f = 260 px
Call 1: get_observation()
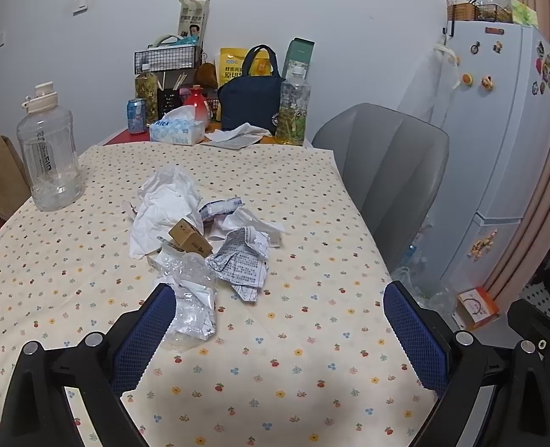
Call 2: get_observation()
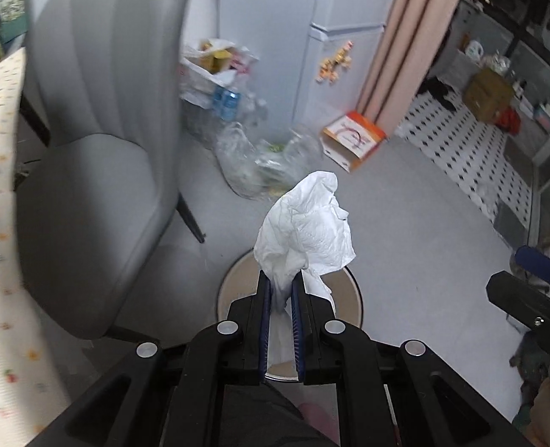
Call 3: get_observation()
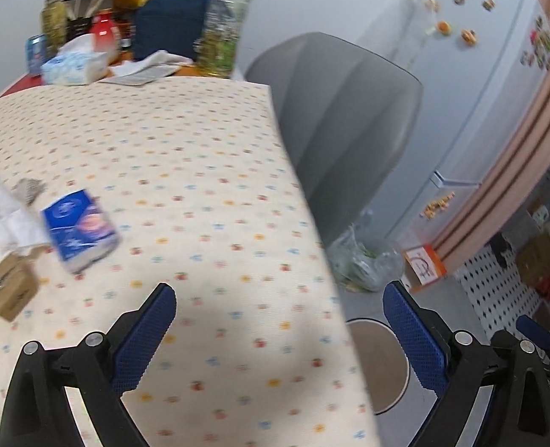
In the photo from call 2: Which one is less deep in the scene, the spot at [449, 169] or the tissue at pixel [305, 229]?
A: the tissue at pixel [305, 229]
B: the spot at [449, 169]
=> A
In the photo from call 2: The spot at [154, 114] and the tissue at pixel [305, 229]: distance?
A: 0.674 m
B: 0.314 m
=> B
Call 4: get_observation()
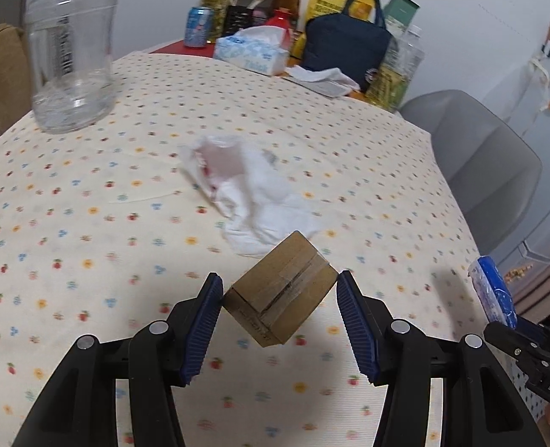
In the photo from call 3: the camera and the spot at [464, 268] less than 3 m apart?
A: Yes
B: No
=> A
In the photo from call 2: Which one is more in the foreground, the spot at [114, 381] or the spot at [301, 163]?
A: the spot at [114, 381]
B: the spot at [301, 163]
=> A
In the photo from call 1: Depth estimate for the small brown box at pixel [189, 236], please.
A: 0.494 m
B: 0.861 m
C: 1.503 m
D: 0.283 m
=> D
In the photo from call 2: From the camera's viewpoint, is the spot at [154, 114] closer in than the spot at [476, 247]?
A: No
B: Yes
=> B
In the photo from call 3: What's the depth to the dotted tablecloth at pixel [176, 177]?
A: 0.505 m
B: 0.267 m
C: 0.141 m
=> B
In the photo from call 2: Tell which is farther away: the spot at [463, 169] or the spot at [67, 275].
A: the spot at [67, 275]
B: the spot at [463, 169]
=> B
